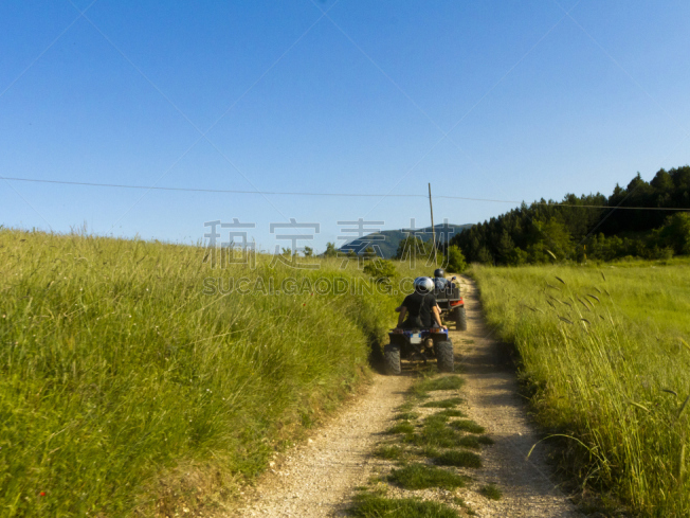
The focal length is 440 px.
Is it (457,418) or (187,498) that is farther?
(457,418)

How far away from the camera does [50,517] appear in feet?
6.73

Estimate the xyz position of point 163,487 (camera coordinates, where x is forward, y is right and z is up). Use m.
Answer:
(2.86, -1.20, -1.50)

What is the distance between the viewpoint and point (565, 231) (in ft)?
182

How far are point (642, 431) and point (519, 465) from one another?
3.49ft

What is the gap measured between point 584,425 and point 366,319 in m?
6.08

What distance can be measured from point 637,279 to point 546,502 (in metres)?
26.8

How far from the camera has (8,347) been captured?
8.94 feet

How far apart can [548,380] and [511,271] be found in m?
30.6

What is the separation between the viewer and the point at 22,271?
3.98m

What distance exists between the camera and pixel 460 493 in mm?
3478

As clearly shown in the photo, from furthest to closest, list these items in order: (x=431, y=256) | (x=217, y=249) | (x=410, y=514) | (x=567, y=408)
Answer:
(x=431, y=256), (x=217, y=249), (x=567, y=408), (x=410, y=514)

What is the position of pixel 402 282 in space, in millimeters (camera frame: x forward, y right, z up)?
(19418, 2495, -1023)

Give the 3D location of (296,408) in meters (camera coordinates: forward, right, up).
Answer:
(5.02, -0.55, -1.70)

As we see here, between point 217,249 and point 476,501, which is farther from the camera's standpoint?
point 217,249

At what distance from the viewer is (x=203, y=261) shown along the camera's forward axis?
633 cm

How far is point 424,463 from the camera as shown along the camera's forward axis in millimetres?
4045

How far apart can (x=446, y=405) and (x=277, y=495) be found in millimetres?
2977

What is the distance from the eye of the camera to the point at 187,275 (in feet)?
18.6

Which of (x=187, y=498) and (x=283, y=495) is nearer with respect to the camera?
(x=187, y=498)

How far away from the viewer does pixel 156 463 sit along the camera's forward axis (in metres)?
2.84

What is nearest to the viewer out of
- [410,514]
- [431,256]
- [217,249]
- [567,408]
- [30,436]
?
[30,436]

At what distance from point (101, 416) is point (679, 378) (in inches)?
184
